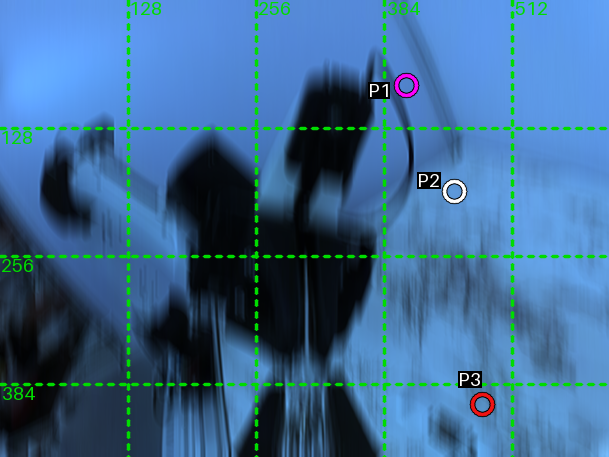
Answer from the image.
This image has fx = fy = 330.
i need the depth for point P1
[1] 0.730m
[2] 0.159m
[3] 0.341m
[1]
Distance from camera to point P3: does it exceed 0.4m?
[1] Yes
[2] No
[2]
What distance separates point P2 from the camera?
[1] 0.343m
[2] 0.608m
[2]
